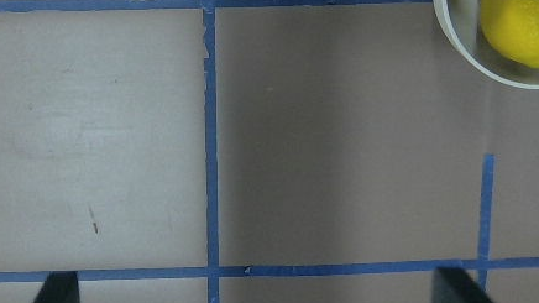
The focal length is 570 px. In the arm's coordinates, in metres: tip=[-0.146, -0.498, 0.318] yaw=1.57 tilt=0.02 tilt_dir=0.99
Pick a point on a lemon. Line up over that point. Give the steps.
Lemon: pixel (532, 29)
Where the gripper would land: (218, 95)
Offset right in the picture ≈ 0.233 m
Offset up in the picture ≈ 0.052 m
Picture right, in the arm's axes = (cos(yaw), sin(yaw)) = (cos(1.57), sin(1.57)) = (0.001, 1.000)
Picture up, in the arm's axes = (-sin(yaw), cos(yaw)) = (-1.000, 0.001)
Move = offset right × picture right + offset up × picture up = 0.233 × (0.001, 1.000) + 0.052 × (-1.000, 0.001) = (-0.052, 0.233) m
Target = tip + move = (-0.146, -0.498) + (-0.052, 0.233) = (-0.198, -0.265) m
Length of the move = √((-0.052)² + 0.233²) = 0.239 m
Lined up already (within 0.02 m)? 0.239 ≥ 0.02, so no
